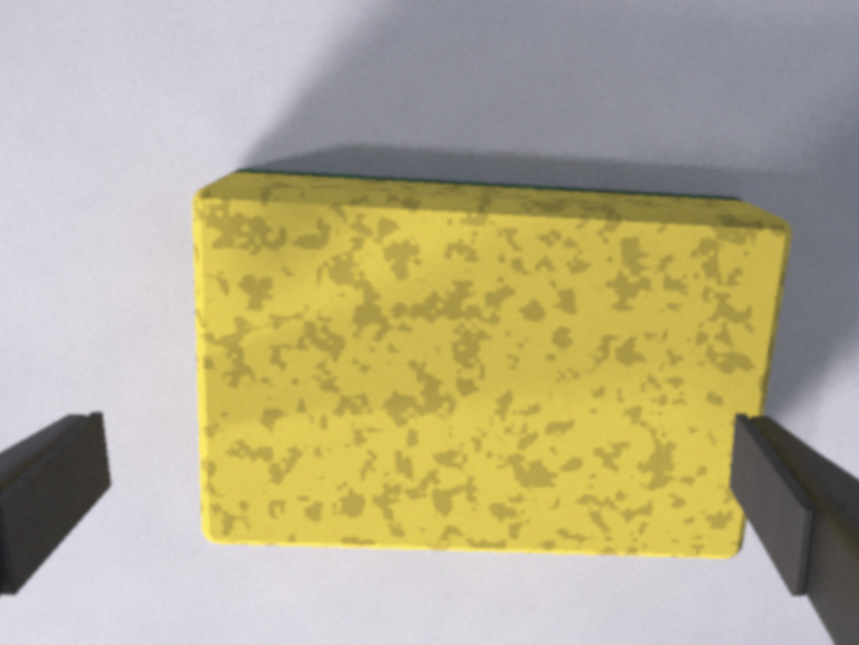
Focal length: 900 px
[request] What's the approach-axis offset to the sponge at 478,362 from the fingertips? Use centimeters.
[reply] 2
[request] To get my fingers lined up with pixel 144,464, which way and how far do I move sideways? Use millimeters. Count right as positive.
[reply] -64
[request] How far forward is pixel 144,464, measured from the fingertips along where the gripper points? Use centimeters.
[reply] 5
